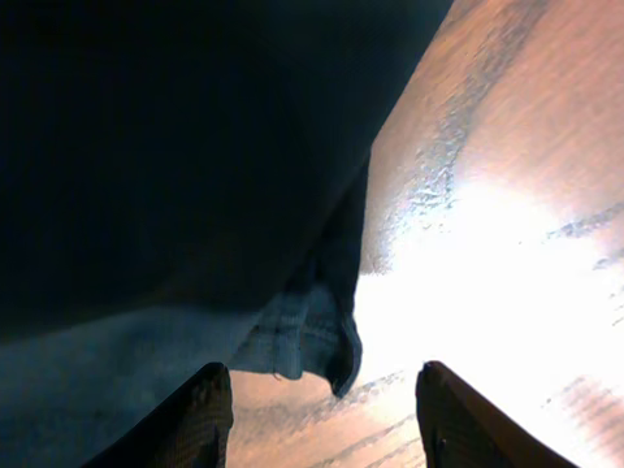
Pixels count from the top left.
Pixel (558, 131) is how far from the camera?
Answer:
Roughly 11.5 centimetres from the viewpoint.
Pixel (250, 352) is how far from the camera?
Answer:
Roughly 13.6 centimetres from the viewpoint.
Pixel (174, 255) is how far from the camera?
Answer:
Roughly 12.4 centimetres from the viewpoint.
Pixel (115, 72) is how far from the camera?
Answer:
Roughly 10.6 centimetres from the viewpoint.
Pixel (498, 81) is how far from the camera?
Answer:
Roughly 11.1 centimetres from the viewpoint.
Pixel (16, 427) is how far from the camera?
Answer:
Roughly 14.9 centimetres from the viewpoint.
